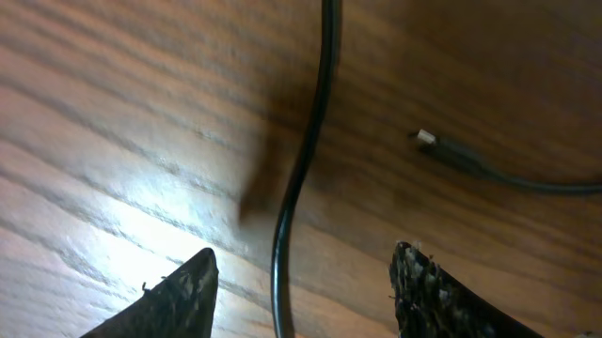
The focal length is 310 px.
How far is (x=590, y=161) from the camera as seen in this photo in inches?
4.82

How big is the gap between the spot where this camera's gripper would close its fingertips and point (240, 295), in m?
0.040

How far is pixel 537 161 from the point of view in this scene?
12.0 cm

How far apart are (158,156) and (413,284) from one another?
0.091 meters

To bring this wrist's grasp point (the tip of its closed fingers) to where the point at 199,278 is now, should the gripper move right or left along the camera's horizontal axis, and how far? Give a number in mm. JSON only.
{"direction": "left", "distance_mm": 24}

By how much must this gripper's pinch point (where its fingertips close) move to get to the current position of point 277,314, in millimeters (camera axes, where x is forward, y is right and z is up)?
(31, -9, -26)

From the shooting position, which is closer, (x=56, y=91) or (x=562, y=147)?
(x=56, y=91)

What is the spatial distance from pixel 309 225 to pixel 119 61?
0.287ft

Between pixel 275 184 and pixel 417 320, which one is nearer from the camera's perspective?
pixel 417 320

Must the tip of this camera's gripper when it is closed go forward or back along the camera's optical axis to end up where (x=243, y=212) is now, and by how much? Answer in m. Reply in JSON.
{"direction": "forward", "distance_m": 0.020}

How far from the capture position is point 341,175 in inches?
4.53

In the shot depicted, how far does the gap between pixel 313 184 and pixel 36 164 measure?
97 mm

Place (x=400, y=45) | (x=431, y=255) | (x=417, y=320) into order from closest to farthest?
(x=417, y=320) < (x=400, y=45) < (x=431, y=255)

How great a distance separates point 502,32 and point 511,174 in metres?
0.054

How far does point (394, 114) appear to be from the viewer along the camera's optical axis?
111 mm

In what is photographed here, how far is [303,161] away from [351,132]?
0.020 meters

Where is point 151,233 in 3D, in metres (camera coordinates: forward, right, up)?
(0.114, -0.055, -0.025)

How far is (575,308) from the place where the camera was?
0.139 meters

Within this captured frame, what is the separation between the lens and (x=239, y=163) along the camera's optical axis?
111mm

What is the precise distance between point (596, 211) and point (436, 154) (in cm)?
7.8

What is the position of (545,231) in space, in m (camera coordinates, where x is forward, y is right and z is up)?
(0.128, 0.105, -0.027)

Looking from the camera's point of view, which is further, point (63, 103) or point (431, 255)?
point (431, 255)

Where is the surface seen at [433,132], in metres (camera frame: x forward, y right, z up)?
(0.114, 0.051, 0.013)

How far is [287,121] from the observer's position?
10.9 centimetres

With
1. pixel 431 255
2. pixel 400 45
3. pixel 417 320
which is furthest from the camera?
pixel 431 255

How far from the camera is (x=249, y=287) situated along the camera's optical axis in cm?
12.3

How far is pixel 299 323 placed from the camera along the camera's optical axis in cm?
12.9
